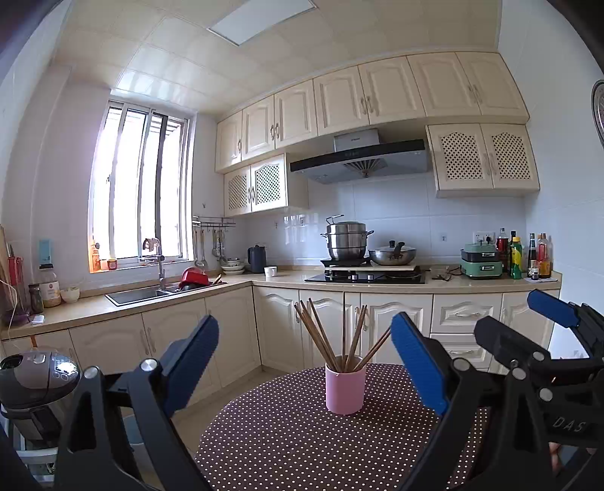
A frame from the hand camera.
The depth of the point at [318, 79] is 1.4 metres.
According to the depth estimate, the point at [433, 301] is 1.1 metres from the camera.
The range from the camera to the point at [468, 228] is 1.4 metres.
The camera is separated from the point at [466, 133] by 1.1 metres.
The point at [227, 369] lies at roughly 1.4 metres from the camera.
